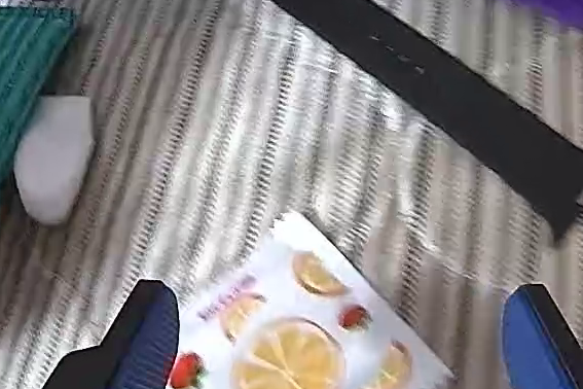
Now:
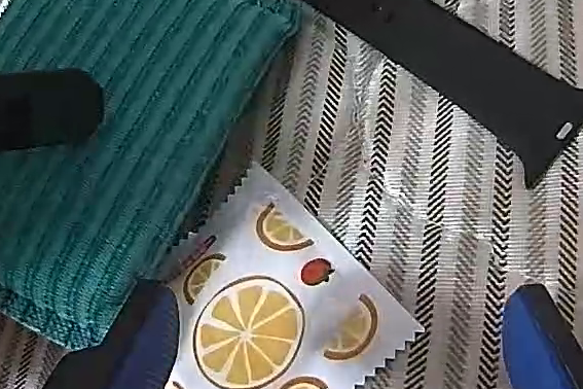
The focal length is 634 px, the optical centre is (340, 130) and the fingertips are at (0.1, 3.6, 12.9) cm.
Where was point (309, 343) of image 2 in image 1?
[347, 383]
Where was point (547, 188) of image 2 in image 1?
[569, 249]
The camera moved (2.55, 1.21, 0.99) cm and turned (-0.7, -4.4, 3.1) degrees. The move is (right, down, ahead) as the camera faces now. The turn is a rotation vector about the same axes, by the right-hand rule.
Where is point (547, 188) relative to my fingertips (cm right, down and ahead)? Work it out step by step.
Same point in image 1: (569, 249)
Lens distortion: too large to triangulate
Depth by eye: about 14.3 cm
Right of the camera: about 4.9 cm
Down from the camera: about 1.4 cm
From the fingertips = (right, down, depth) - fingertips = (4.9, 1.4, 14.3) - (0.1, 3.6, 12.9) = (4.8, -2.2, 1.4) cm
Between the fingers? no
